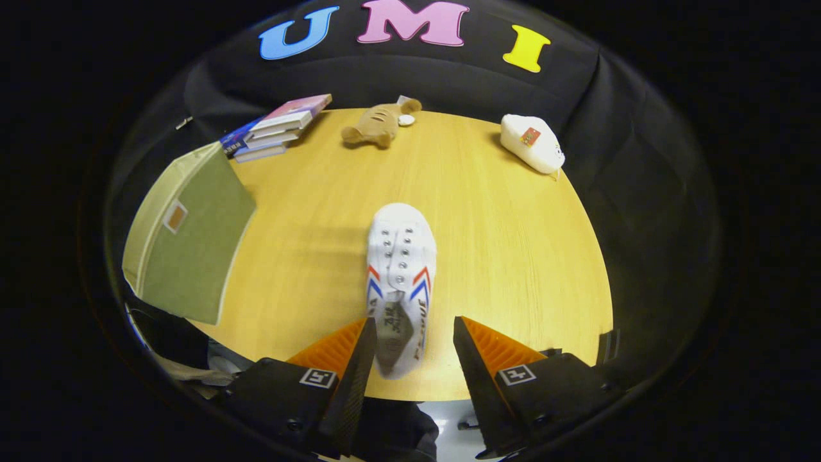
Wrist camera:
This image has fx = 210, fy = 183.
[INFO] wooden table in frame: YES
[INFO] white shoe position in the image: (401, 269)
